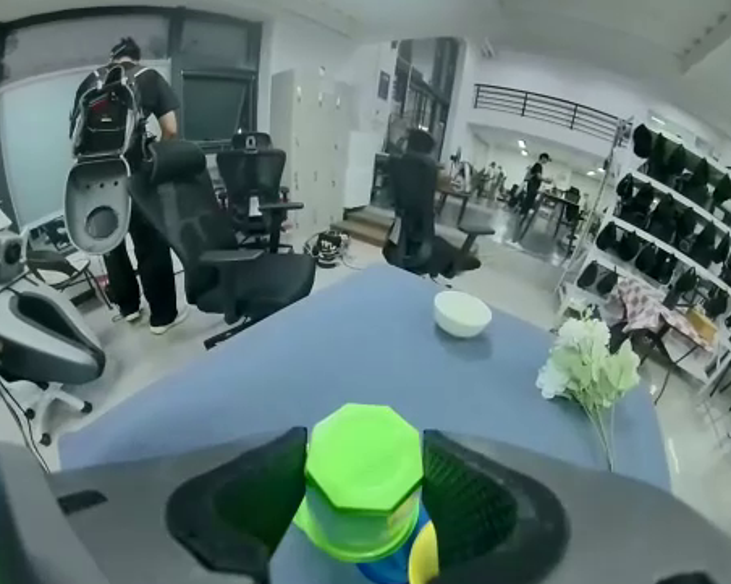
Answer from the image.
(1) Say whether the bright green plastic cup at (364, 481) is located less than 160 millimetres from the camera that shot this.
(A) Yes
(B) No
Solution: (A) Yes
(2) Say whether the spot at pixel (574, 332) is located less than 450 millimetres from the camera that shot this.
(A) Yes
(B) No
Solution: (A) Yes
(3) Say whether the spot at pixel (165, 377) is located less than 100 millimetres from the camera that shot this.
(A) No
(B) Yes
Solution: (A) No
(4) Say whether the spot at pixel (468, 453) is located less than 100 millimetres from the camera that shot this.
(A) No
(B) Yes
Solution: (B) Yes
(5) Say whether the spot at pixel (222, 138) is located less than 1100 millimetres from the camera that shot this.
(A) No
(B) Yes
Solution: (A) No
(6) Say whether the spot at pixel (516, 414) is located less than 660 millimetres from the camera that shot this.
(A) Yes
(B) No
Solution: (A) Yes
